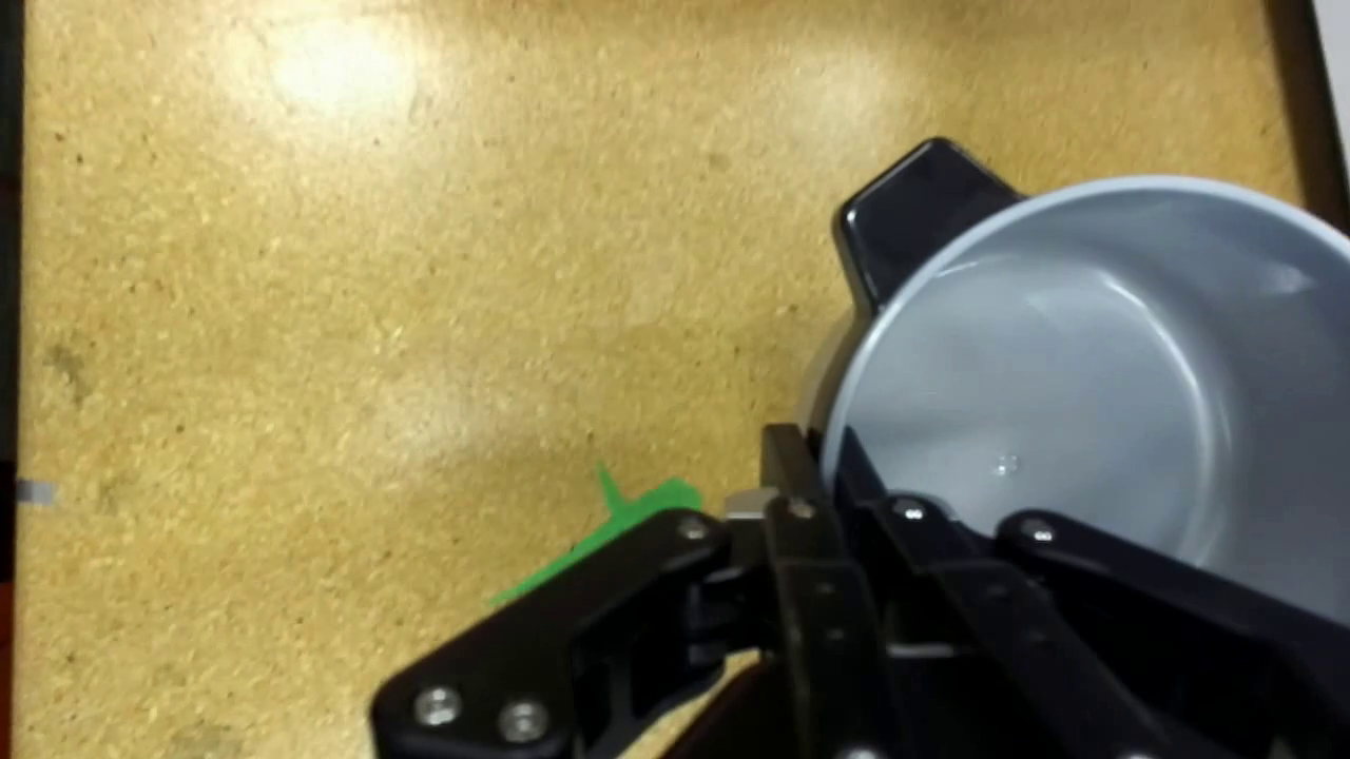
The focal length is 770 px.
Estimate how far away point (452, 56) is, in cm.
27.3
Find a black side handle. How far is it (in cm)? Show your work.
Position in the image: (934, 193)
Endpoints: (845, 270), (979, 164)
Size in pixels = sqrt((979 - 845)**2 + (270 - 164)**2) = 171 px
True size ~ 3.6 cm
Depth = focal length * true size / size in pixels = 770 * 3.6 / 171 = 16.2 cm
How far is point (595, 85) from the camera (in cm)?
28.4
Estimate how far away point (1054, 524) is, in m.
0.121
